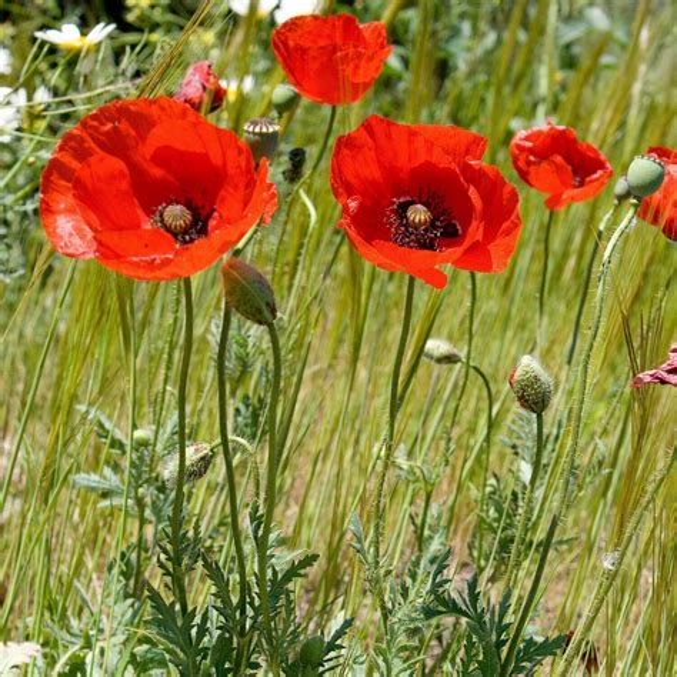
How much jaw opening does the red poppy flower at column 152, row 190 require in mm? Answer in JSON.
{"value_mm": 63}

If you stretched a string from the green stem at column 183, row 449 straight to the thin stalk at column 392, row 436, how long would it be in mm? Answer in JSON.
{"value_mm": 69}

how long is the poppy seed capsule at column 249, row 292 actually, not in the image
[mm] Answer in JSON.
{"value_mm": 20}

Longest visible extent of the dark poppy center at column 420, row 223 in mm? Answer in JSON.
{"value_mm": 23}

